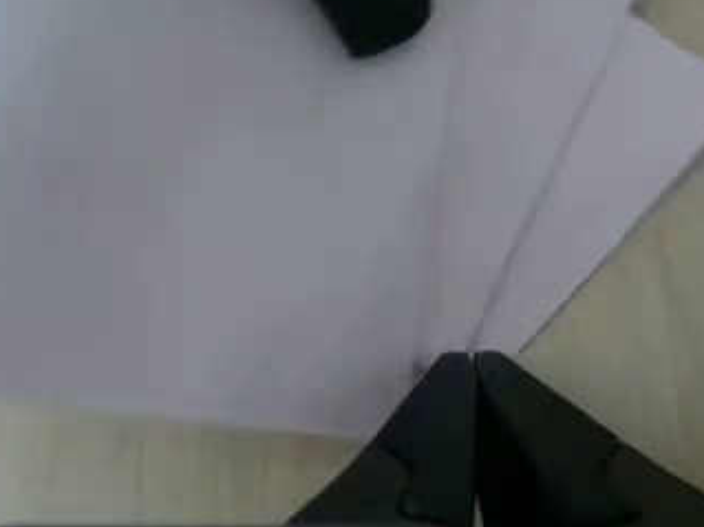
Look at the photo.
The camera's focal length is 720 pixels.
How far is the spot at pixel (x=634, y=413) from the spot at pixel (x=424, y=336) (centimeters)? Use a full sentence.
The vector from the spot at pixel (x=634, y=413) to the spot at pixel (x=424, y=336) has a length of 3.3 centimeters.

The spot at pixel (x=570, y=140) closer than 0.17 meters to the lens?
yes

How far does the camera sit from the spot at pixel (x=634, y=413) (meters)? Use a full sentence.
The spot at pixel (x=634, y=413) is at a depth of 0.096 meters.

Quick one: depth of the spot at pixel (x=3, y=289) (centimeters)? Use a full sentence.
In camera coordinates, the spot at pixel (x=3, y=289) has a depth of 15.2 centimeters.

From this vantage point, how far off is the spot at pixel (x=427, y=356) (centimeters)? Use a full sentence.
From the viewpoint of this photo, the spot at pixel (x=427, y=356) is 11.0 centimeters away.

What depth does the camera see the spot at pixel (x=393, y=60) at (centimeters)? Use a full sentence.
The distance between the lens and the spot at pixel (x=393, y=60) is 12.4 centimeters.

